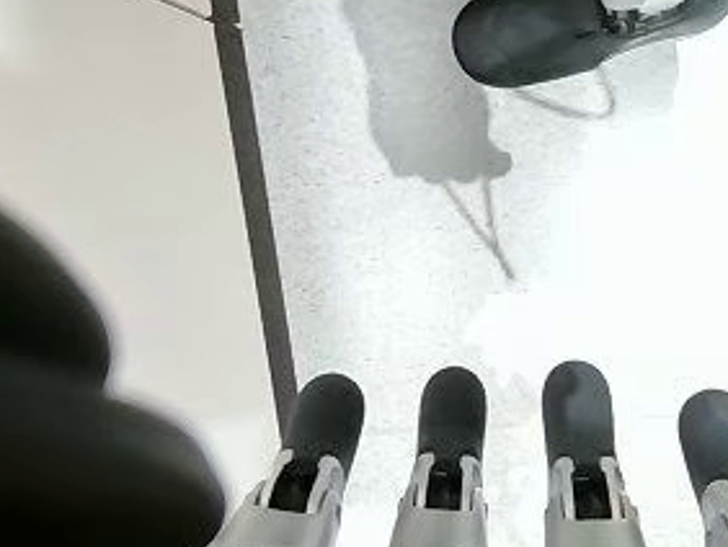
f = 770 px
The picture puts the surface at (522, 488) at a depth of 23 inches.
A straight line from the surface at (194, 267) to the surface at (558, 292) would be 10 inches long.
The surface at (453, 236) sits 23 inches from the camera.
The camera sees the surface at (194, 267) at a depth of 18 inches.
